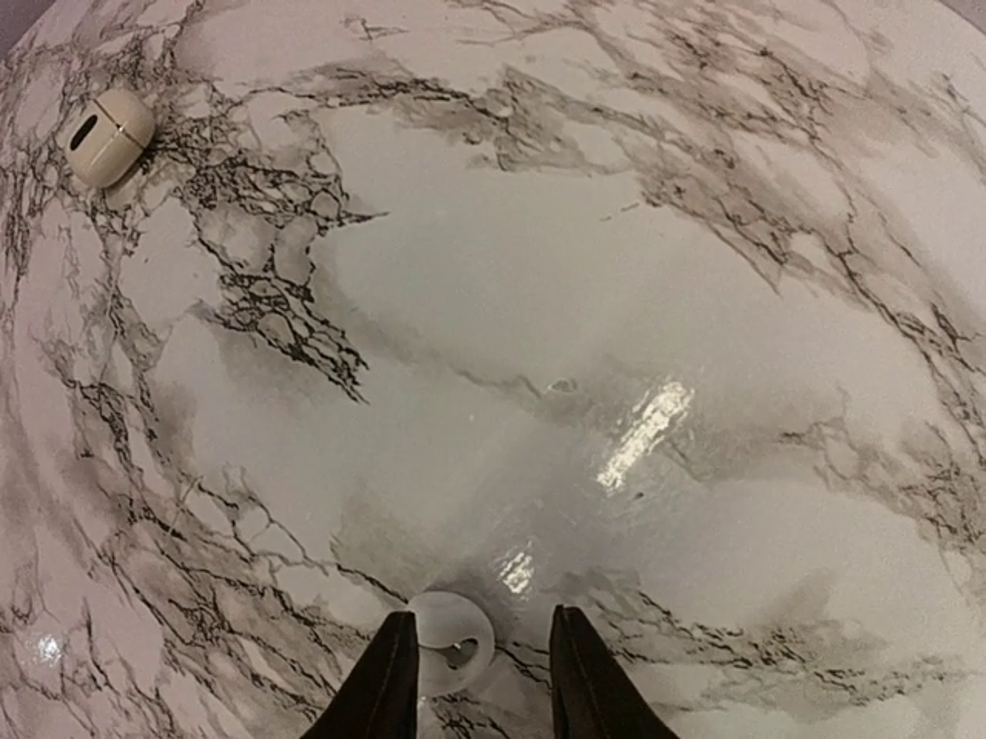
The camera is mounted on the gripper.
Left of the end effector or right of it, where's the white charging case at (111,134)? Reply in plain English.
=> Left.
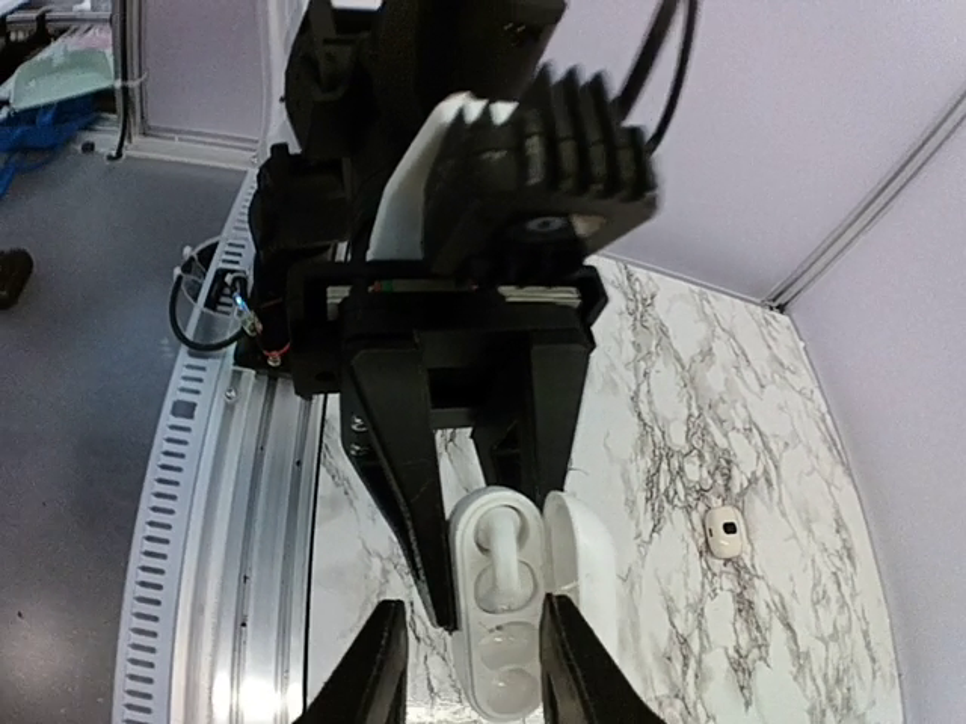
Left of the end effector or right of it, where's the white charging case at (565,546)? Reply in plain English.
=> Right.
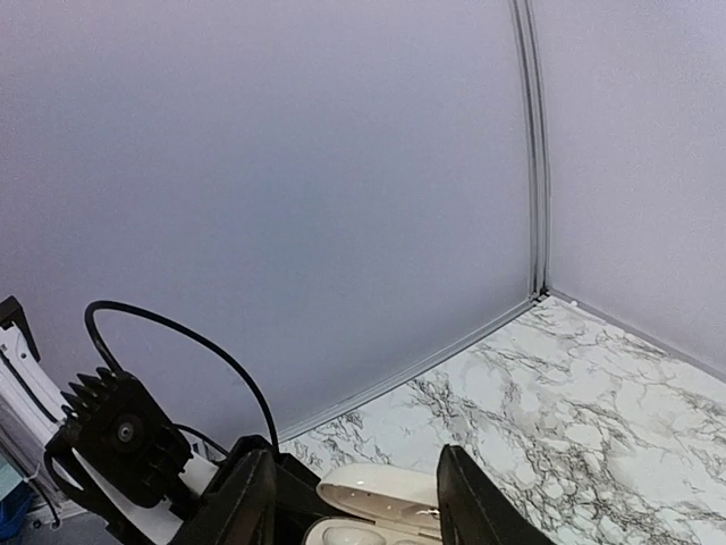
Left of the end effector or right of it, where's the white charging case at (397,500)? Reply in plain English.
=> Right.
